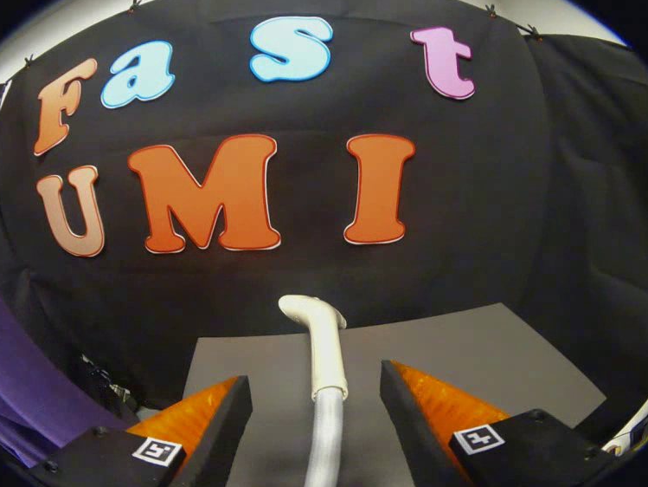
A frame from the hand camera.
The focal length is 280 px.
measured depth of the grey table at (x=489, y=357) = 30.6 cm
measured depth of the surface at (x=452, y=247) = 76.7 cm
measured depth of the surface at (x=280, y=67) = 55.3 cm
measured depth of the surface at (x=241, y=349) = 33.8 cm
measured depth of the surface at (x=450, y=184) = 70.8 cm
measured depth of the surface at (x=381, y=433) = 21.1 cm
